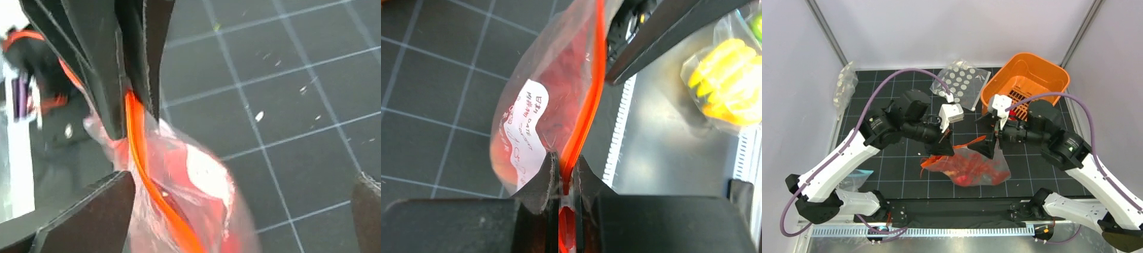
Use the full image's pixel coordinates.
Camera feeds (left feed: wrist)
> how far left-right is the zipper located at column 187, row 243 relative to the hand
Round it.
It's 2 centimeters to the left.
